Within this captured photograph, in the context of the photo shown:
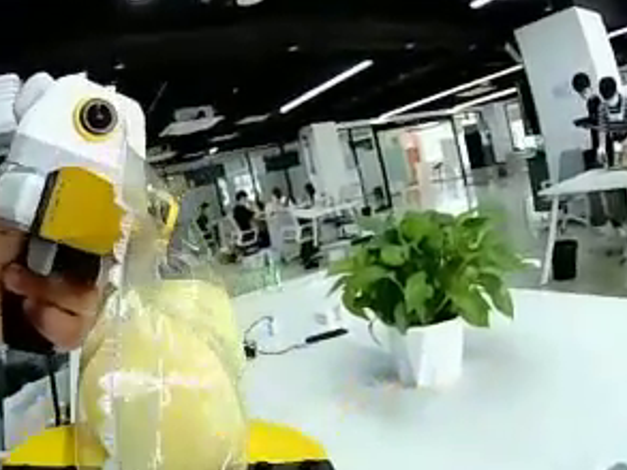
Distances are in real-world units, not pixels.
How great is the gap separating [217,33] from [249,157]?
2.287 m

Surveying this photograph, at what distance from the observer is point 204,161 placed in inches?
221.15

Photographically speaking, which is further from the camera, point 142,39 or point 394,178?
point 394,178

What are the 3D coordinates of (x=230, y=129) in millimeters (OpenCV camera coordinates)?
(-1056, -1385, 5714)

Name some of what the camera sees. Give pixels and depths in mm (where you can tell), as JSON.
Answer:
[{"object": "soft yellow silicone block", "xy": [161, 392]}, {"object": "potted plant", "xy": [422, 285], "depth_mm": 699}]

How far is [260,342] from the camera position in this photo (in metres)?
1.215

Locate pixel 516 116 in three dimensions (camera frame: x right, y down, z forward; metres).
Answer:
(2.824, -1.486, 5.484)

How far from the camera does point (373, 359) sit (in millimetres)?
982

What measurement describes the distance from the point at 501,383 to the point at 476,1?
4271 mm

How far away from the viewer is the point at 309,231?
5.809m

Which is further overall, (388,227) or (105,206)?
(388,227)

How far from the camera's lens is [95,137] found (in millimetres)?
214

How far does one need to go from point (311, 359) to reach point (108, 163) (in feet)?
2.960

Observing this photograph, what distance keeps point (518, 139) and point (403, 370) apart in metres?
5.558

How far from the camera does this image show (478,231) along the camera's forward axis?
29.83 inches

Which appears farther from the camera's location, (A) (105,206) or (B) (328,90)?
(B) (328,90)

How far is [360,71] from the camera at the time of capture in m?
5.486

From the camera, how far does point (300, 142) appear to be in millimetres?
6009
